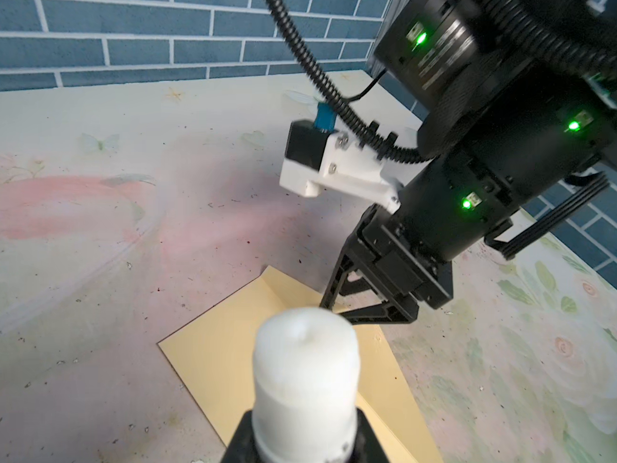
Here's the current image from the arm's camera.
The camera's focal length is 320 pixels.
Weighing the white stick at (x=304, y=381) against the spot at pixel (x=200, y=21) for camera distance, the nearer is the white stick at (x=304, y=381).
The direct distance between the white stick at (x=304, y=381) and the spot at pixel (x=354, y=49) works out to seventy-eight centimetres.
For the spot at pixel (x=600, y=383) versus the spot at pixel (x=426, y=68), closer to the camera is the spot at pixel (x=426, y=68).
Along the optical axis, the spot at pixel (x=51, y=12) is offset behind the spot at pixel (x=59, y=336) by thirteen centimetres.
The distance between the camera and the spot at pixel (x=226, y=113) comes out to forty-eight centimetres.
The distance between the camera and the spot at pixel (x=354, y=49) comes out to seventy-two centimetres.
